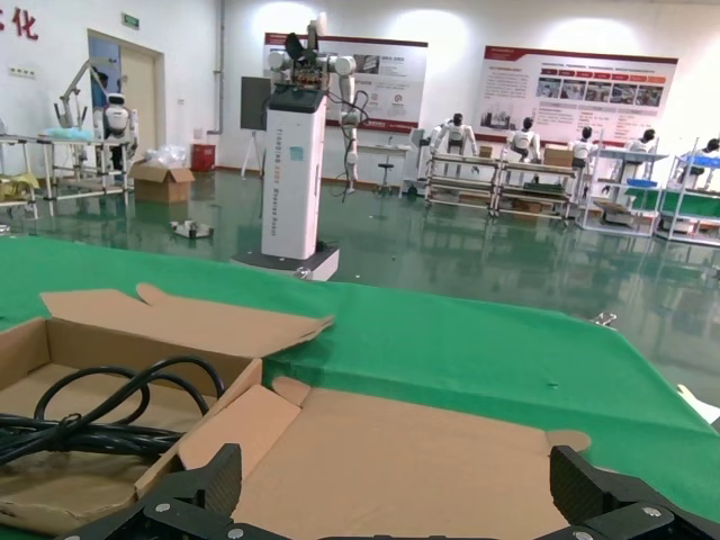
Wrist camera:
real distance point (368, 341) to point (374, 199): 5.8m
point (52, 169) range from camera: 4.6m
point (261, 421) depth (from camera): 0.4m
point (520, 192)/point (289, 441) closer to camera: point (289, 441)
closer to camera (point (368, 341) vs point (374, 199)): point (368, 341)
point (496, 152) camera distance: 6.1m
